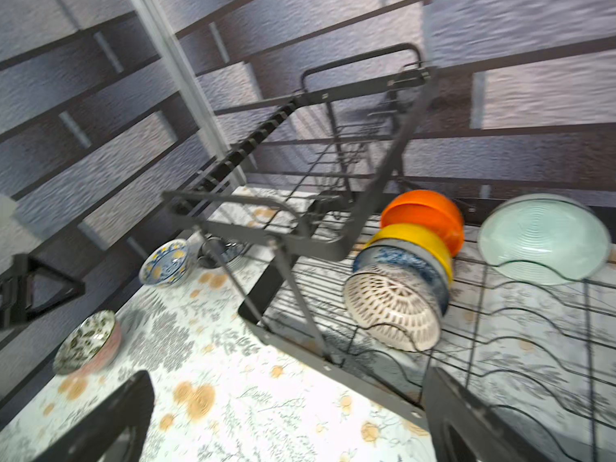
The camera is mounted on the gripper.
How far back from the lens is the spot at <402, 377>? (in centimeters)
I'd say 33.7cm.
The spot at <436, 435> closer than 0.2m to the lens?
yes
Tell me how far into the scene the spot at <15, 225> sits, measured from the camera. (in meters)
It's about 0.466m away.
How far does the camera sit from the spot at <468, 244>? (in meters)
That's 0.425m.
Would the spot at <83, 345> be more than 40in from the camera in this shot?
no
